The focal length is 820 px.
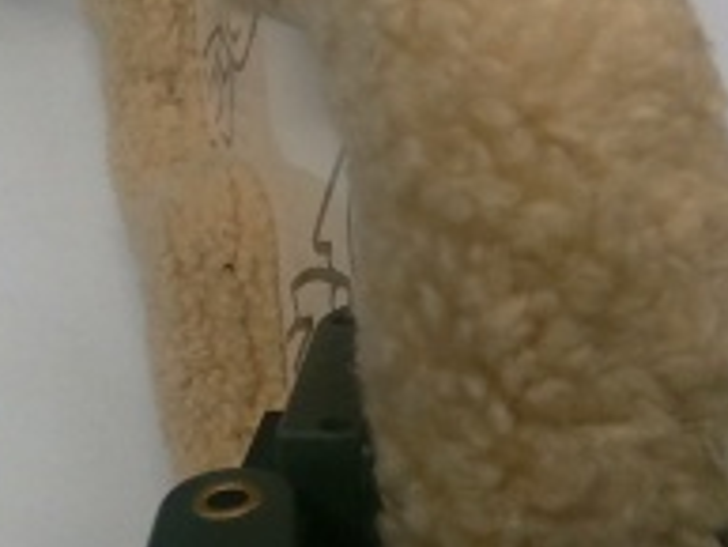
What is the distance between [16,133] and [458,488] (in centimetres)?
19.3

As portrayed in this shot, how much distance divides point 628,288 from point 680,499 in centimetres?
2.0

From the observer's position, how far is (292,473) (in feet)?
0.257

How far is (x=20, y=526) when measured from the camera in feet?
0.529

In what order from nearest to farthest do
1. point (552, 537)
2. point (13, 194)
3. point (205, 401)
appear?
1. point (552, 537)
2. point (205, 401)
3. point (13, 194)

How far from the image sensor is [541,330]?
6.9 centimetres

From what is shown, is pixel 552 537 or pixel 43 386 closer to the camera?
pixel 552 537

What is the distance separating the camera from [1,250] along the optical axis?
202 mm

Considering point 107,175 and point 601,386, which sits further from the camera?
point 107,175

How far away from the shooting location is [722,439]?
0.071 m

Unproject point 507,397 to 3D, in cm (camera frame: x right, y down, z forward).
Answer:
(1.2, 1.1, 6.9)

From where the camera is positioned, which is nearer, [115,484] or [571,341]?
[571,341]

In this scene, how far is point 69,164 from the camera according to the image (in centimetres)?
21.9

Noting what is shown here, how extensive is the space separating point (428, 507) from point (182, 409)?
0.107 m

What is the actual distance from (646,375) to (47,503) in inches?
5.25

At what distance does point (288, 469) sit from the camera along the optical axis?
0.078 metres

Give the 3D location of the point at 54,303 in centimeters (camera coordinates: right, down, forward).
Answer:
(-7.0, 0.7, 19.3)

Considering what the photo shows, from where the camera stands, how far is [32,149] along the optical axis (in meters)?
0.222

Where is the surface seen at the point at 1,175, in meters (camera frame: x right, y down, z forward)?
(-0.090, -0.024, 0.216)

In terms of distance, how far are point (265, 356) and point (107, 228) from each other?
0.069m

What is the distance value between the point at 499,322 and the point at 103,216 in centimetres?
16.0

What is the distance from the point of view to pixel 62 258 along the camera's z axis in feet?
0.658

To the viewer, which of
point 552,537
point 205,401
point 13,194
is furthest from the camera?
point 13,194
